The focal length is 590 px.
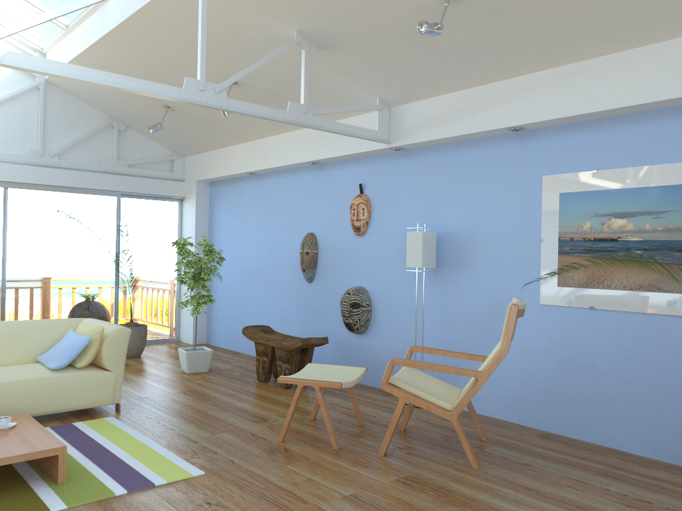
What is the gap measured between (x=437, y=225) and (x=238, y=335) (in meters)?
3.42

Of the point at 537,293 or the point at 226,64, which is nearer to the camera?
the point at 537,293

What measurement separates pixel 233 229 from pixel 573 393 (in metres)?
4.74

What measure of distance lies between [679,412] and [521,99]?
7.56 feet

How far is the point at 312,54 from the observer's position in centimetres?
462

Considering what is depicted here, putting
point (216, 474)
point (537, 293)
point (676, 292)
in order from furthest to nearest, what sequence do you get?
1. point (537, 293)
2. point (676, 292)
3. point (216, 474)

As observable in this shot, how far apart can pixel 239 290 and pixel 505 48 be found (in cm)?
457

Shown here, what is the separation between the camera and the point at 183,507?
2858mm

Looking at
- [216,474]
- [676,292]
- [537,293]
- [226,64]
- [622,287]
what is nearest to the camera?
[216,474]

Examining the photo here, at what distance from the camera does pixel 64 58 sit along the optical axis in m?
6.44

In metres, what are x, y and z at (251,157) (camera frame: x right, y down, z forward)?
(-1.05, -1.15, 6.89)

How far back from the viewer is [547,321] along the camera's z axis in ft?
14.0

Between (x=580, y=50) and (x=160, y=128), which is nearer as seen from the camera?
(x=580, y=50)

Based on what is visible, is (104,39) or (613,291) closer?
(613,291)

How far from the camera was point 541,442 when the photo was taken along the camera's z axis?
157 inches

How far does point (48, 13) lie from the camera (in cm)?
335

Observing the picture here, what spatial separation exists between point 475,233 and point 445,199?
0.43 metres

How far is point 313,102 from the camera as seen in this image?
18.2 ft

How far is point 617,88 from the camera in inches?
146

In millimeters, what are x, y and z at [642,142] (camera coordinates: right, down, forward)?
(1932, -724, 3786)

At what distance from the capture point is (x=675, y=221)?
11.9 ft

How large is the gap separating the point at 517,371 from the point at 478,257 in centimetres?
93

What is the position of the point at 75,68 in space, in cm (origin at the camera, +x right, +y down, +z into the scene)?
(-155, -109, 346)
